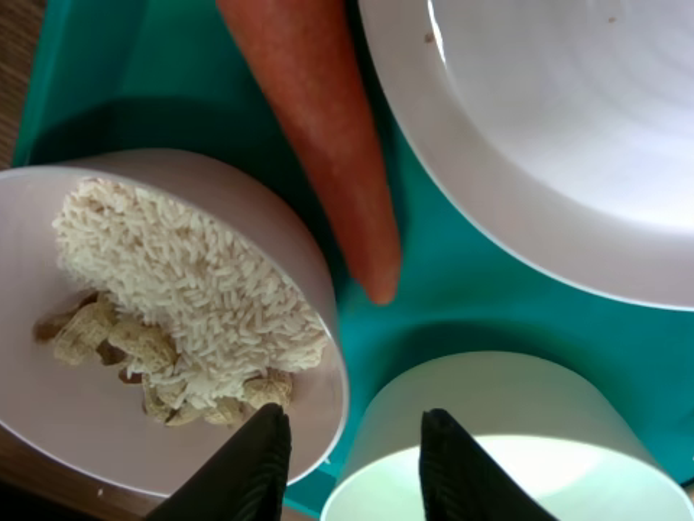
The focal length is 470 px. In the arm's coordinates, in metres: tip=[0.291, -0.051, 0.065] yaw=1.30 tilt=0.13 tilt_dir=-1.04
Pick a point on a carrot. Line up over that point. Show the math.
Carrot: pixel (324, 130)
Going straight down, the gripper lands at: (368, 280)
Error right in the image ~ -0.011 m
Error up in the image ~ 0.047 m
Image right, in the arm's axes = (cos(yaw), sin(yaw)) = (cos(1.30), sin(1.30)) = (0.267, 0.964)
Image up, in the arm's axes = (-sin(yaw), cos(yaw)) = (-0.964, 0.267)
Move = error right * image right + error up * image up = -0.011 * (0.267, 0.964) + 0.047 * (-0.964, 0.267) = (-0.048, 0.002) m
Target = tip + move = (0.291, -0.051) + (-0.048, 0.002) = (0.243, -0.049) m
Length of the move = sqrt((-0.048)**2 + 0.002**2) = 0.048 m
Already lined up (within 0.02 m)? 0.048 >= 0.02, so no
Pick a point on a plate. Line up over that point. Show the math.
Plate: pixel (616, 145)
Going straight down, the gripper lands at: (368, 280)
Error right in the image ~ 0.064 m
Error up in the image ~ 0.041 m
Image right, in the arm's axes = (cos(yaw), sin(yaw)) = (cos(1.30), sin(1.30)) = (0.267, 0.964)
Image up, in the arm's axes = (-sin(yaw), cos(yaw)) = (-0.964, 0.267)
Move = error right * image right + error up * image up = 0.064 * (0.267, 0.964) + 0.041 * (-0.964, 0.267) = (-0.022, 0.073) m
Target = tip + move = (0.291, -0.051) + (-0.022, 0.073) = (0.269, 0.022) m
Length of the move = sqrt((-0.022)**2 + 0.073**2) = 0.076 m
Already lined up (within 0.02 m)? 0.076 >= 0.02, so no
